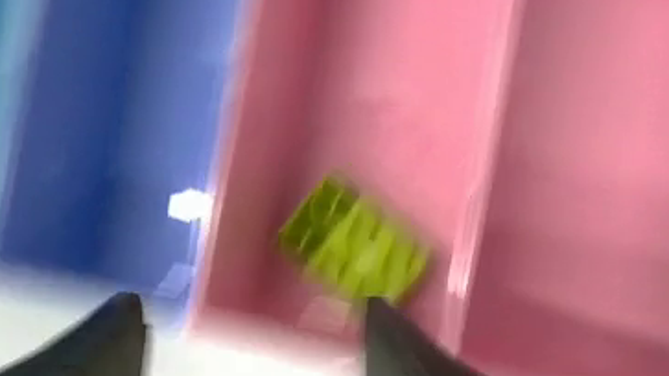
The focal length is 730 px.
Input: Is the small yellow-green plastic brick @ column 351, row 242 skinnier than 2 centimetres?
a) Yes
b) No
Output: b
Input: The small yellow-green plastic brick @ column 351, row 242 stays where it is. Does the narrow pink plastic bin @ column 393, row 23 need to move up or down in the image to get there?
a) down
b) up
Output: a
